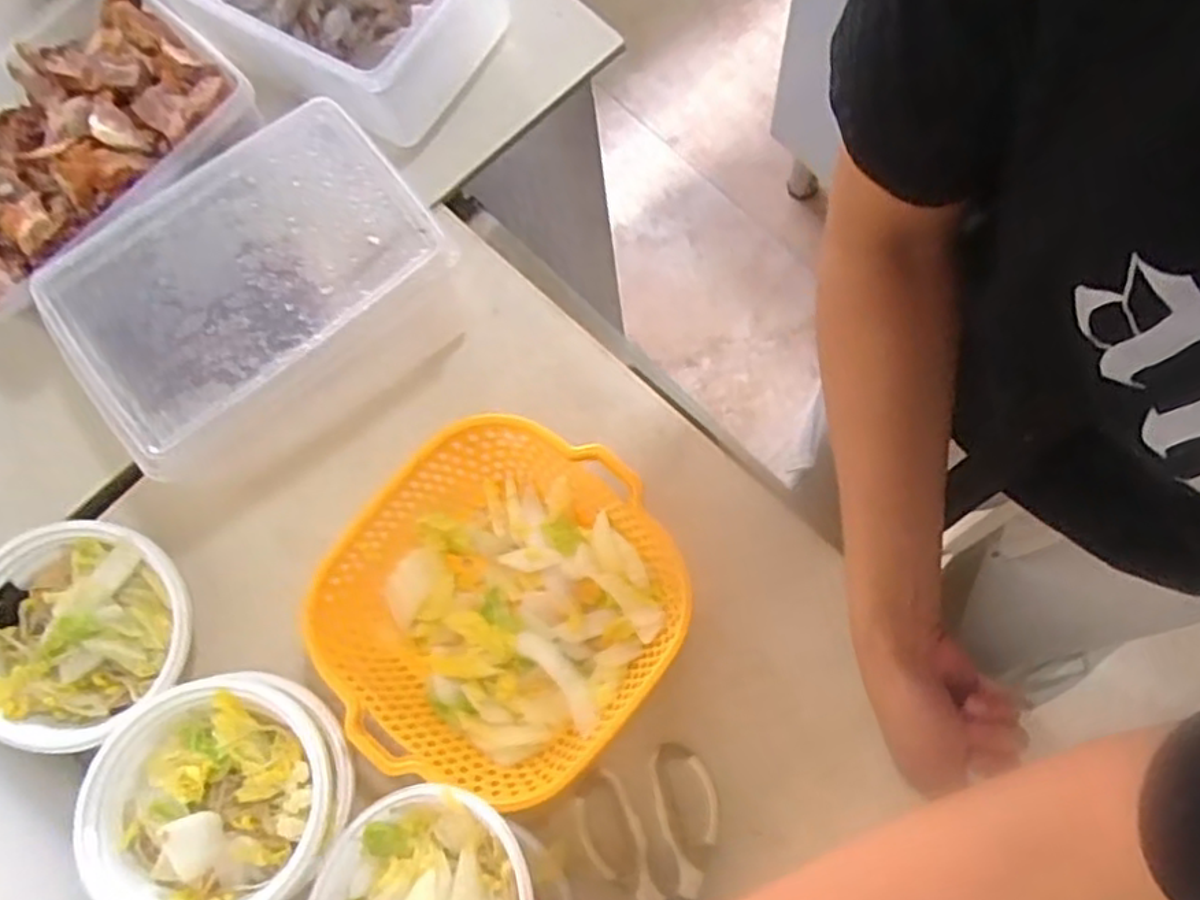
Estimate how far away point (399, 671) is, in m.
0.533
